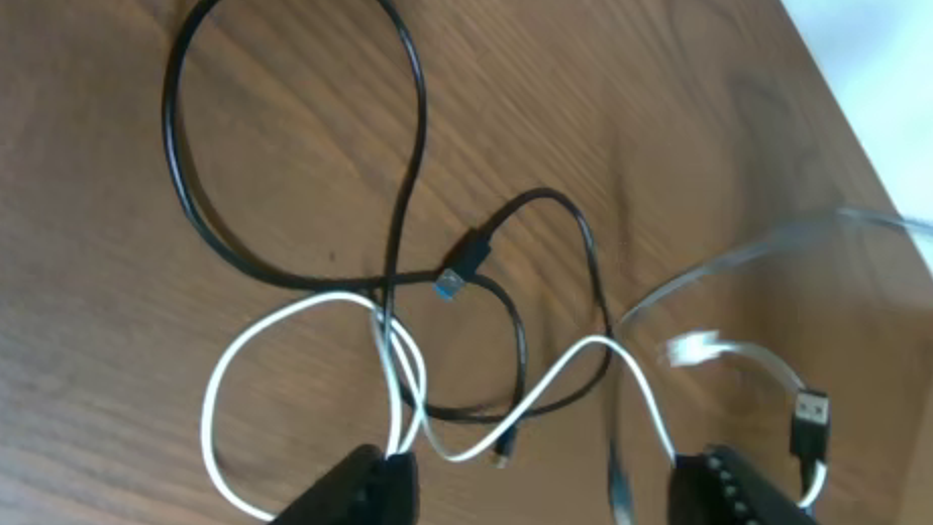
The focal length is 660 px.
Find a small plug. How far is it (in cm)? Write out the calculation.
Pixel: (467, 257)
Edge pixels: (440, 293), (483, 235)
Span in pixels = √((483 − 440)² + (293 − 235)²) = 72 px
Actual span ≈ 4.2 cm
Depth = focal length × actual span ÷ span in pixels = 660 × 4.2 ÷ 72 = 38.5 cm
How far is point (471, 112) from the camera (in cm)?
36.8
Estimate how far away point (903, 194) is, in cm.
77.4
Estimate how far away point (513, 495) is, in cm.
41.8
